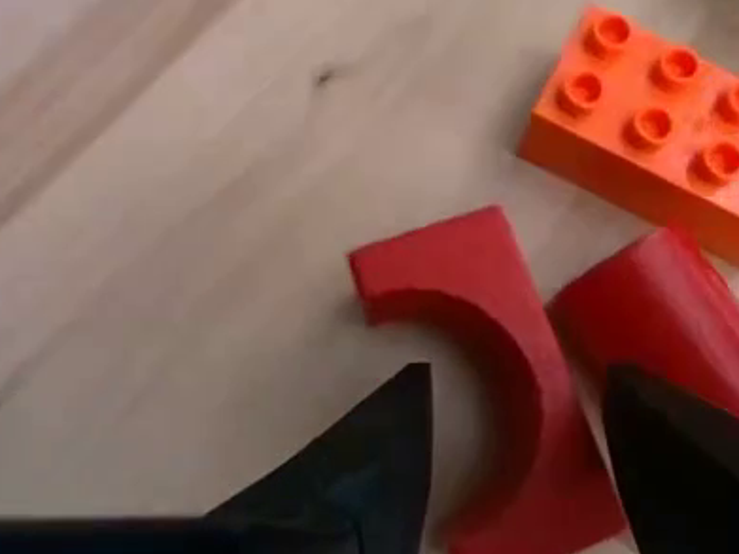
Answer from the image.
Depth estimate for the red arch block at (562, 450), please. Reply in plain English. The red arch block at (562, 450) lies at roughly 9.9 centimeters from the camera.
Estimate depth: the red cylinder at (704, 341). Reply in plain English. Looking through the camera, the red cylinder at (704, 341) is about 10.3 centimeters away.
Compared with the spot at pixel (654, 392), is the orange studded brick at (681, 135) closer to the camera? No.
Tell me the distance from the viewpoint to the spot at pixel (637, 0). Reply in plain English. The distance between the lens and the spot at pixel (637, 0) is 15.2 centimeters.
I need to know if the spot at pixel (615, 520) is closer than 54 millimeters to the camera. No.
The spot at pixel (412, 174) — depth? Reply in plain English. Relative to the camera, the spot at pixel (412, 174) sits at a depth of 13.9 centimeters.
